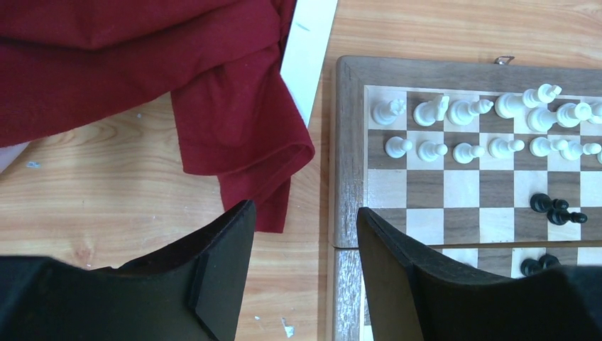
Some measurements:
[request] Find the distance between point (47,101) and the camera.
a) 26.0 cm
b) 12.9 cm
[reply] b) 12.9 cm
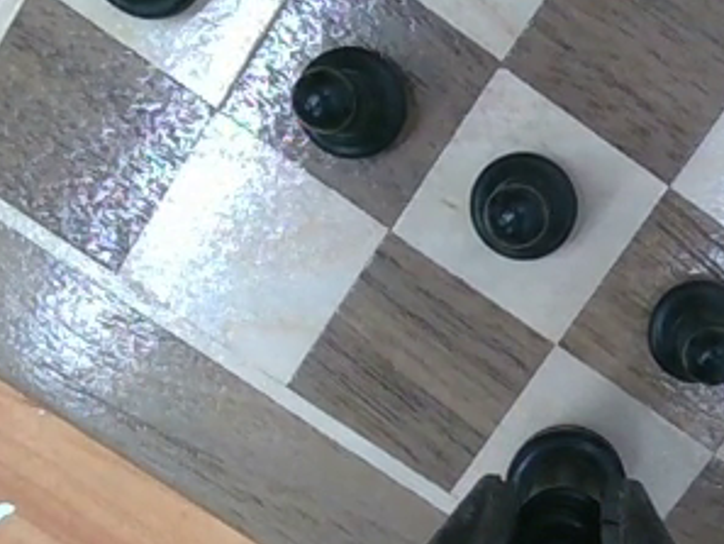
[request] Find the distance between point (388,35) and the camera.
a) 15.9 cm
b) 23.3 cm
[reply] a) 15.9 cm
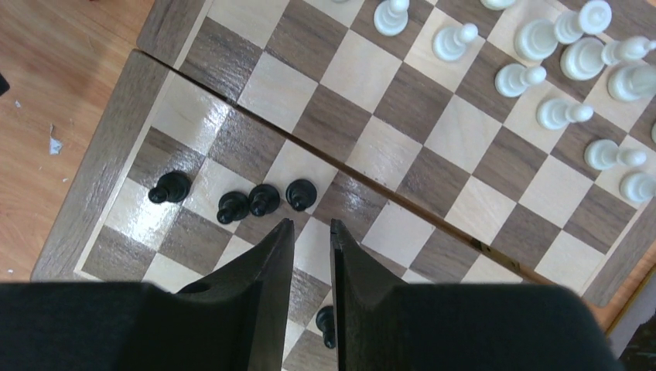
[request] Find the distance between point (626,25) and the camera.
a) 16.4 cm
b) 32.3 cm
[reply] a) 16.4 cm
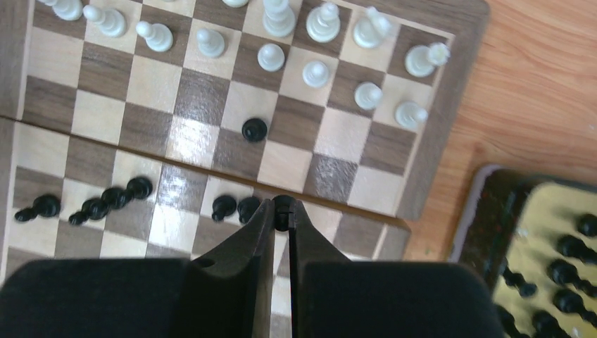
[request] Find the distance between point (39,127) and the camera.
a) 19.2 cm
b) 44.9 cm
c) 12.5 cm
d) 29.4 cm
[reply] a) 19.2 cm
